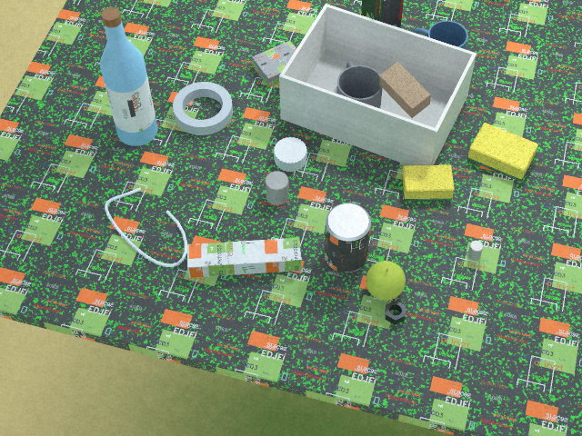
- Which of these two is further from the camera: the bottle near 126,84, the spot at pixel 217,400?
= spot at pixel 217,400
- Depth estimate for the sponge near 502,152, please. (in feet) A rough figure will do. Number only.
= 6
- What depth does the camera see the cylinder near 276,188 at in feet? A rough figure will do. Number only.
= 6
- How far into the scene is the box near 244,257, counting from the camera in feet? A rough figure will do. Number only.
= 5
